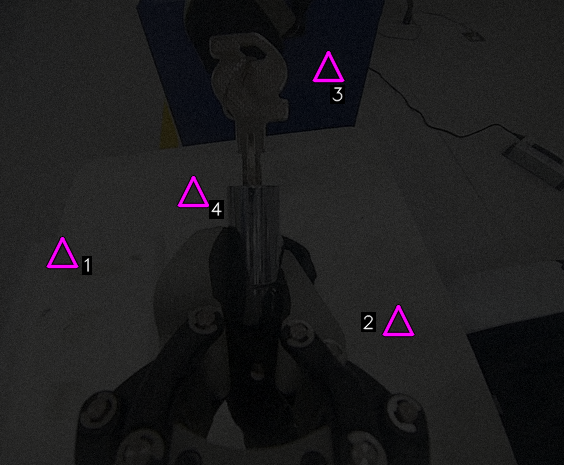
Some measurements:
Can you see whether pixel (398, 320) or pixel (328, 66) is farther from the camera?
Pixel (328, 66)
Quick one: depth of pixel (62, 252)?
Roughly 41.1 cm
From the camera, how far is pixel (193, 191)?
Roughly 52.8 cm
